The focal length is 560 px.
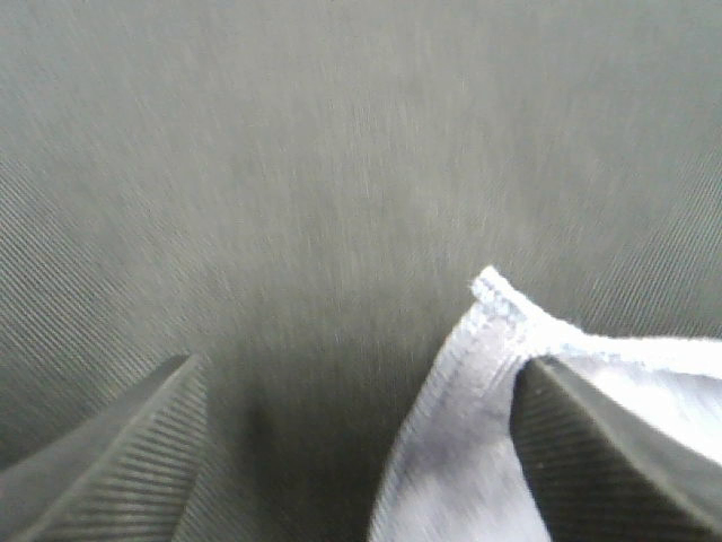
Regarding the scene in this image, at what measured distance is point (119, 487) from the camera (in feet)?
0.258

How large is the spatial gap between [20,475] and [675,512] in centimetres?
8.1

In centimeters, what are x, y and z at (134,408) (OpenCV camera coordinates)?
(-3.6, 2.6, 9.1)

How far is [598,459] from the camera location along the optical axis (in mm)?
85

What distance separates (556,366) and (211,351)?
9.5 cm

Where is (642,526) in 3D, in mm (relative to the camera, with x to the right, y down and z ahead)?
(37, 36, 72)

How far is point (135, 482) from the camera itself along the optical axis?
8.5cm

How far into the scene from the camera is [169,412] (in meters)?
0.097

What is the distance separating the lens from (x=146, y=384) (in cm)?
10.0

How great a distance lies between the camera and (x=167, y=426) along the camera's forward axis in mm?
96

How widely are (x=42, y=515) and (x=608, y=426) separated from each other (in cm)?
7.8

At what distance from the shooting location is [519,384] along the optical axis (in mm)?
118

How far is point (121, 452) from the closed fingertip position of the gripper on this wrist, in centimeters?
5.3

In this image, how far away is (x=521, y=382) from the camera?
0.116 m

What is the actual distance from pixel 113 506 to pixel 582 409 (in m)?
0.072

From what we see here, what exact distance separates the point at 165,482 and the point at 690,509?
7.9cm

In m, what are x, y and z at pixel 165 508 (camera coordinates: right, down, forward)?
(-0.034, 0.045, 0.097)

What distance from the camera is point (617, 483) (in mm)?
79

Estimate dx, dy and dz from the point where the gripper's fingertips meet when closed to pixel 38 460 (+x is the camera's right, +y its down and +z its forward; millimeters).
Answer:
(-44, -2, -44)

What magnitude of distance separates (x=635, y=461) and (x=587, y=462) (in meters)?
0.013
